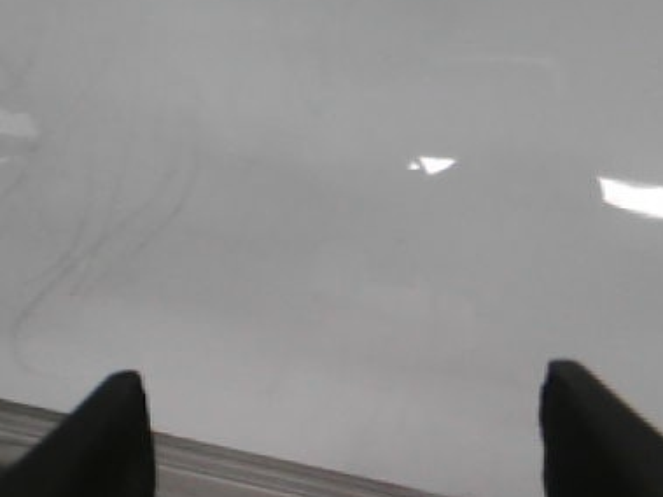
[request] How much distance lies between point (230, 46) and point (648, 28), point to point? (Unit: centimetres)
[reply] approximately 10.6 cm
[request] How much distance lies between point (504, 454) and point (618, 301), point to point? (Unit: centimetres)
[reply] approximately 5.0 cm
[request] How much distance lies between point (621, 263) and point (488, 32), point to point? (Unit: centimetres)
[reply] approximately 6.8 cm
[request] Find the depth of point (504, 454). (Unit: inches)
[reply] approximately 9.1 in
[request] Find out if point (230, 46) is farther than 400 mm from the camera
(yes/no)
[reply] no
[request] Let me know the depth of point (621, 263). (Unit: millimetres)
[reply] approximately 218 mm
